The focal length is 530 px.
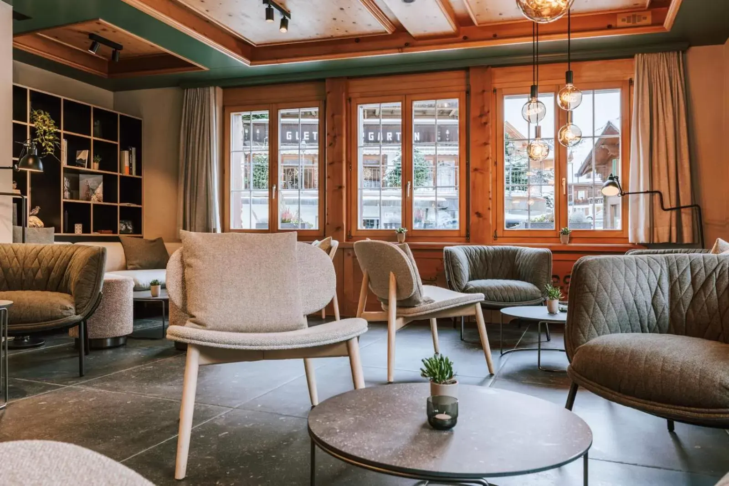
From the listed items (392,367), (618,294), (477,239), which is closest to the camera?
(618,294)

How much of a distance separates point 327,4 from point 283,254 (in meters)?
3.14

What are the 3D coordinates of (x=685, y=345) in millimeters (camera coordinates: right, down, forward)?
(1101, 354, 1837)

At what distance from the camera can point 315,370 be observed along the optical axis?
353 centimetres

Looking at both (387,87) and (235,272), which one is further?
(387,87)

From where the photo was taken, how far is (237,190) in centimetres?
665

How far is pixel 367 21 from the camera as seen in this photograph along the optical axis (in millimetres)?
5160

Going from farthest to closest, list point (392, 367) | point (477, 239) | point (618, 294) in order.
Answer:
point (477, 239), point (392, 367), point (618, 294)

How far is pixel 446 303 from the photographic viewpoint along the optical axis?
10.7 ft

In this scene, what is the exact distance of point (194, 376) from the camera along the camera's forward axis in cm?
201

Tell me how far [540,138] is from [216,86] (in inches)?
152

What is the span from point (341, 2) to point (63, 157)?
3.46m

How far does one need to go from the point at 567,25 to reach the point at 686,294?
349 centimetres

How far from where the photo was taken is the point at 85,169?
19.8ft

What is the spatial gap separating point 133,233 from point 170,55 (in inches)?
89.8

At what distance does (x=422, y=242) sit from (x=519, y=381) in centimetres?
275

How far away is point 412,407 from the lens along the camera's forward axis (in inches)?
63.0

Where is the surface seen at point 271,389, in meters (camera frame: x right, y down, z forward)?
(-0.53, 0.84, 3.06)

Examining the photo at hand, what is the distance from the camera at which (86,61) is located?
612cm

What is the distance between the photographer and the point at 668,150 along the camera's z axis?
506 cm

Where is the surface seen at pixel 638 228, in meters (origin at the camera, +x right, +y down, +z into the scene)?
(2.65, -0.14, 5.17)

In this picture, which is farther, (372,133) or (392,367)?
(372,133)

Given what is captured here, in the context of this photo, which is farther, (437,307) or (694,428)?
(437,307)
